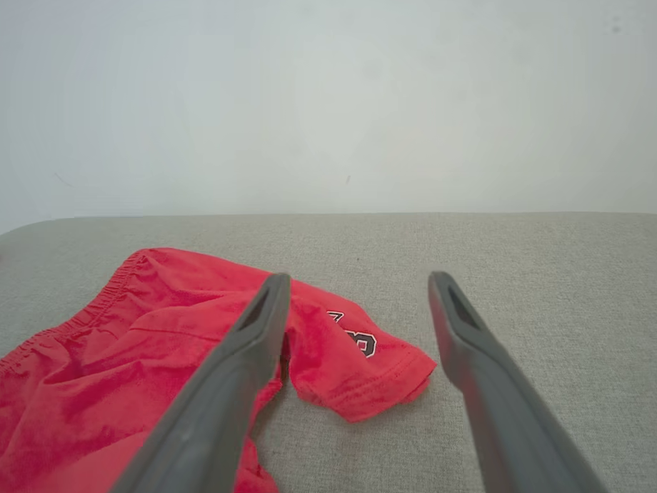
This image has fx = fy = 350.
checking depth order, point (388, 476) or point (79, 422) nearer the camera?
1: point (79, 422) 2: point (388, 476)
2
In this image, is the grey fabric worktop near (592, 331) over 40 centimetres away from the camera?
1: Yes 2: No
2
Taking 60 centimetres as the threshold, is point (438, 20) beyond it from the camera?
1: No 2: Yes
1
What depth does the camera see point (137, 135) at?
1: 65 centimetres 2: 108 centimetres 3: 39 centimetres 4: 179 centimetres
1
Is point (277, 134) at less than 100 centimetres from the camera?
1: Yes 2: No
1
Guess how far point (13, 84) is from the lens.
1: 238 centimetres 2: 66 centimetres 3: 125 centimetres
2
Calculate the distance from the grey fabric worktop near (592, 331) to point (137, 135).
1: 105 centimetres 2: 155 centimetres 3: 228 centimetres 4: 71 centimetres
4
